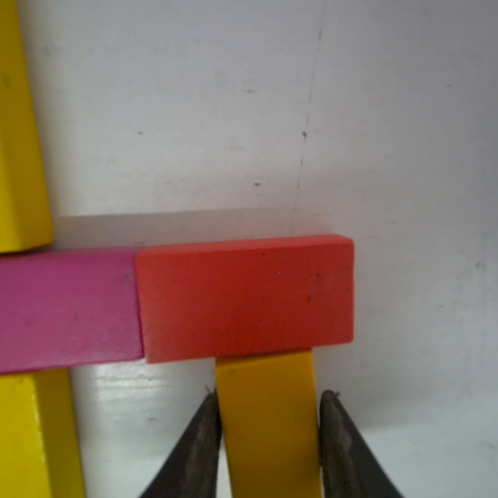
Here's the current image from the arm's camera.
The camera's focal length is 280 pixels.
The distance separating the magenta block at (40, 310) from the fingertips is 3in.
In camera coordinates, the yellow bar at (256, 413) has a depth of 3in.
